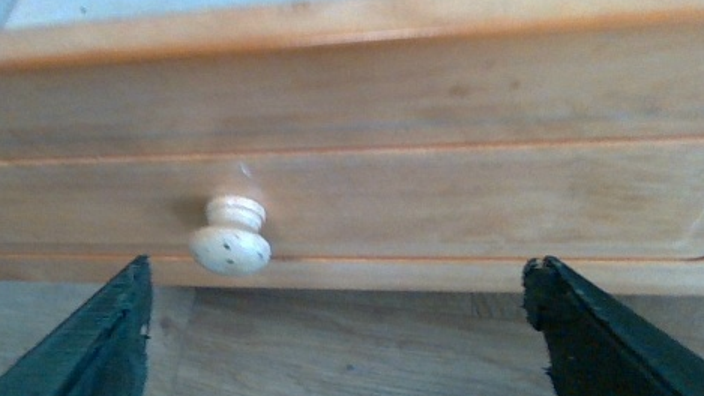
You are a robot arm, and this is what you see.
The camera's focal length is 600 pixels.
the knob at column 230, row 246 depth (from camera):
16.9 centimetres
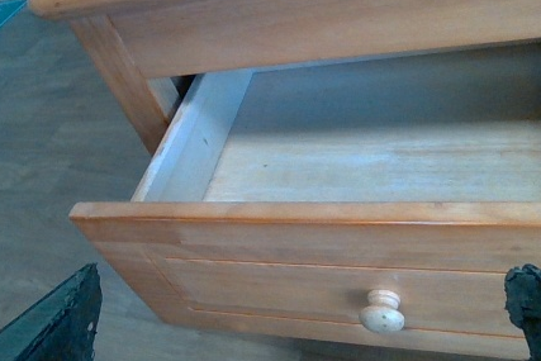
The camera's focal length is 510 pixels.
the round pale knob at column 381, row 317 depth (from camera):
27.0 centimetres
